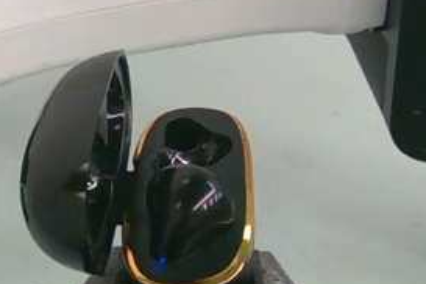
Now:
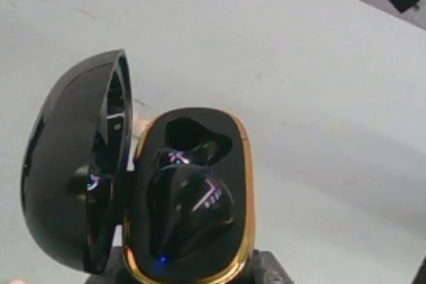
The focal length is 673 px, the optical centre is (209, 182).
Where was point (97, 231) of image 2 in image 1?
on the gripper
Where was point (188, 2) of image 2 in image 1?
[267, 38]
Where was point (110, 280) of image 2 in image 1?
on the gripper
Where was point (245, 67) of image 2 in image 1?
[319, 105]
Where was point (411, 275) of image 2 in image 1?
out of view
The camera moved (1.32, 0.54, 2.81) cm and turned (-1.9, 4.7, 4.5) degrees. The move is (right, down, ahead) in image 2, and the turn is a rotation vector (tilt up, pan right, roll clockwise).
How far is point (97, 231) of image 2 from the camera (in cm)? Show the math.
In image 1: it moves with the camera, so can't triangulate
Estimated depth: about 11.5 cm
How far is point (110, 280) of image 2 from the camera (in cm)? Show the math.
In image 1: it moves with the camera, so can't triangulate
Estimated depth: about 12.2 cm
